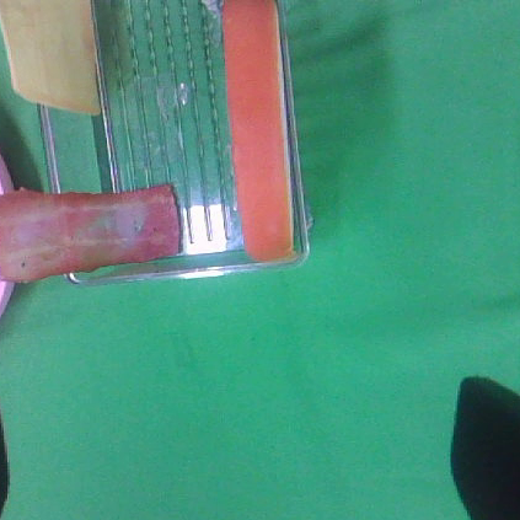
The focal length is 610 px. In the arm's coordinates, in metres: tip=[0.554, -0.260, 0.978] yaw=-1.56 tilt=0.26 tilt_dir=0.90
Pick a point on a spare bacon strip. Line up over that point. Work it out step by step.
Spare bacon strip: at (82, 230)
Going straight down, the gripper lands at: (292, 246)
Offset right in the image ~ -0.111 m
Offset up in the image ~ 0.010 m
Image right, in the arm's axes = (cos(yaw), sin(yaw)) = (cos(-1.56), sin(-1.56)) = (0.011, -1.000)
Image up, in the arm's axes = (-sin(yaw), cos(yaw)) = (1.000, 0.011)
Move = offset right * image right + offset up * image up = -0.111 * (0.011, -1.000) + 0.010 * (1.000, 0.011) = (0.009, 0.111) m
Goal = tip + move = (0.554, -0.260) + (0.009, 0.111) = (0.563, -0.149) m
Distance to move = sqrt(0.009**2 + 0.111**2) = 0.111 m
Already lined up (within 0.02 m)? 0.111 >= 0.02, so no
